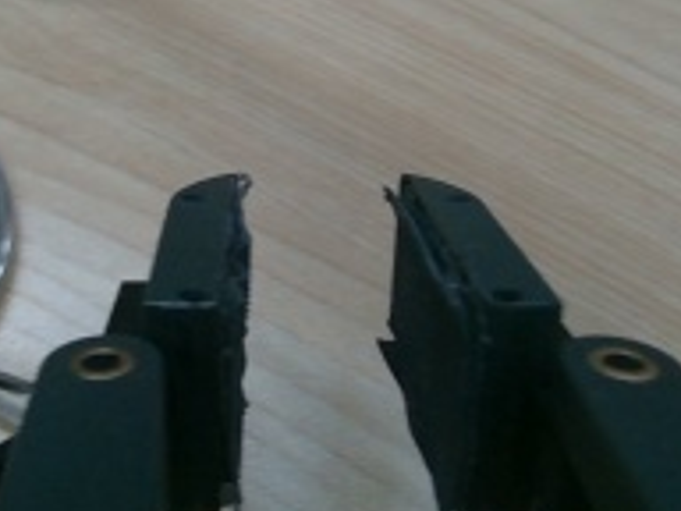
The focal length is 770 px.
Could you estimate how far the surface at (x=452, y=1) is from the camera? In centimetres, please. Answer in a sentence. The distance between the lens and the surface at (x=452, y=1) is 19 centimeters.
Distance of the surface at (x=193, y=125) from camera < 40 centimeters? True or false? true
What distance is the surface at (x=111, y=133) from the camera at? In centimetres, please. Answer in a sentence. The distance between the lens and the surface at (x=111, y=133) is 16 centimeters.
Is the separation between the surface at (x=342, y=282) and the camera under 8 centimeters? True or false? false
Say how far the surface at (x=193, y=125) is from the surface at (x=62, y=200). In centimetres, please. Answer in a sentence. Going straight from the surface at (x=193, y=125) to the surface at (x=62, y=200) covers 3 centimeters.
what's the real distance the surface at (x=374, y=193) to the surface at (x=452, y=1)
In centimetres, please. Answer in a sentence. Between the surface at (x=374, y=193) and the surface at (x=452, y=1), the distance is 6 centimeters.
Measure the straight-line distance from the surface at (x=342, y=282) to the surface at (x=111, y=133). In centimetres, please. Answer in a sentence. A straight line from the surface at (x=342, y=282) to the surface at (x=111, y=133) would be 6 centimeters long.
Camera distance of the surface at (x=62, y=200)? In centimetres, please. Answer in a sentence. The z-distance from the camera to the surface at (x=62, y=200) is 15 centimeters.
